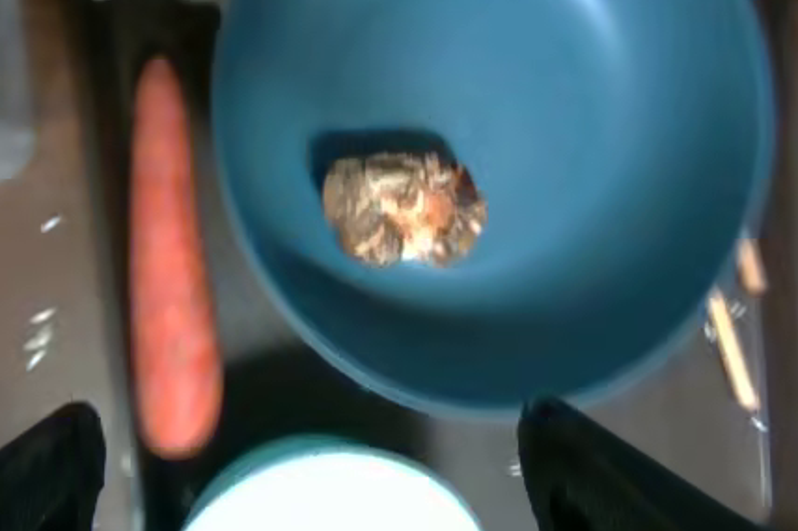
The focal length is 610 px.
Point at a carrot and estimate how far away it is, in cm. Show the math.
Pixel: (174, 347)
Opposite edges: (150, 62), (185, 458)
Apparent size = √((185 - 150)² + (458 - 62)²) = 398 px
Actual size ≈ 13.6 cm
Distance = focal length · actual size / apparent size = 610 · 13.6 / 398 = 20.8 cm
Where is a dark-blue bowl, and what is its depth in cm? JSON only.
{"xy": [515, 17], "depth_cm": 24.5}
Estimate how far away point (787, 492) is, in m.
0.284
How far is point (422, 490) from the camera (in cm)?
20.0
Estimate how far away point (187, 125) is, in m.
0.211
